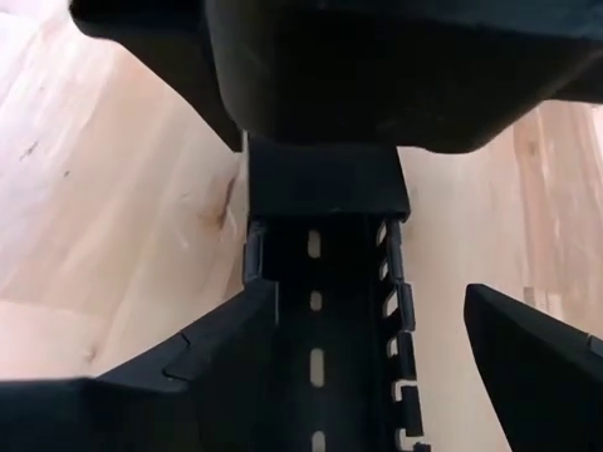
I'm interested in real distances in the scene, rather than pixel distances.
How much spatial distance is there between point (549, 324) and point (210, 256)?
12.5 centimetres

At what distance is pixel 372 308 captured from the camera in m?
0.141

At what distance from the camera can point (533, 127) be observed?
0.705 feet

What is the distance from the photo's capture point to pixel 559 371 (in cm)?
6.4

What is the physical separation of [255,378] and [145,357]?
28 millimetres

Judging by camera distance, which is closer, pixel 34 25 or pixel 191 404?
pixel 191 404

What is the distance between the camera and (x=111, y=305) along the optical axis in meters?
0.154

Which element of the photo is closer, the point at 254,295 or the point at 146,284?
the point at 254,295

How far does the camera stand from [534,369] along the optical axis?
0.071 metres

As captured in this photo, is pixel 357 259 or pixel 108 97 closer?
pixel 357 259

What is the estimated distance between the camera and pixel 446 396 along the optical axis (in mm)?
147

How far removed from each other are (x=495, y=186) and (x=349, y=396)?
127 mm

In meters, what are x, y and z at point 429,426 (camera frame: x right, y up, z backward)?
(0.046, -0.072, -0.141)

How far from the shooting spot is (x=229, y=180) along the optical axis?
184 mm

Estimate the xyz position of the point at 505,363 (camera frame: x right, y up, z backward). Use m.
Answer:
(0.043, -0.029, -0.081)

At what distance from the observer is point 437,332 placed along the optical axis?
15.8 centimetres

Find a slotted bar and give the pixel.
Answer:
(315,352)
